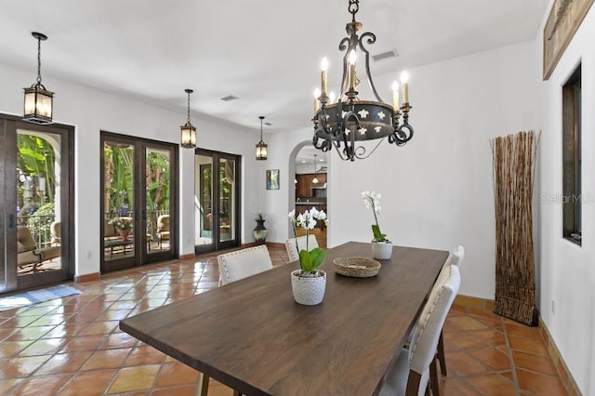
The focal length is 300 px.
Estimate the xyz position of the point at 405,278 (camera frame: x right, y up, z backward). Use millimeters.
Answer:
(673, -500, -1870)

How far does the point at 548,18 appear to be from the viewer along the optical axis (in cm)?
247

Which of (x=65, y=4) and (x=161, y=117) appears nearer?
(x=65, y=4)

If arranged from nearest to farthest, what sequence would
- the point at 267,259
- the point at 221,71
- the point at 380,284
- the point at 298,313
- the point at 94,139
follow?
the point at 298,313
the point at 380,284
the point at 267,259
the point at 221,71
the point at 94,139

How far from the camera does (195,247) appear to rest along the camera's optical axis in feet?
20.4

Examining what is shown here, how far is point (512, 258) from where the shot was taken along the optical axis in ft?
9.67

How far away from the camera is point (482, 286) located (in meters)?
3.27

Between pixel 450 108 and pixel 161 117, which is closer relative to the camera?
pixel 450 108

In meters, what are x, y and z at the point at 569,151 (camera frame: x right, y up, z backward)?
(2.00, 0.35, -2.22)

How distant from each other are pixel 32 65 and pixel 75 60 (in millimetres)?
641

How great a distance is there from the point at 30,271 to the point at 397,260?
4.60 metres

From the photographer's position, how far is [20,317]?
121 inches

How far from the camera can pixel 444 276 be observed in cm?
143

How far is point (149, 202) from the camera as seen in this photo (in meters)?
5.36

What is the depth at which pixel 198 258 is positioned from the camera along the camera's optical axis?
589 centimetres

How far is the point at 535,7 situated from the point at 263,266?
121 inches

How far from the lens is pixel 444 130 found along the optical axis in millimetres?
3484

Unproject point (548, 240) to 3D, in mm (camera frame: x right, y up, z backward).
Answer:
(2188, -369, -2627)

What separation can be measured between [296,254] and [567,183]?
6.90 ft

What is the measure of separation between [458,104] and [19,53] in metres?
4.88

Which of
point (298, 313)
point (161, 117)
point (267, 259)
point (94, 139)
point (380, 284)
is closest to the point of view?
point (298, 313)

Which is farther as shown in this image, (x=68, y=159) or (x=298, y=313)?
(x=68, y=159)

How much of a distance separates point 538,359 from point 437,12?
2865 mm
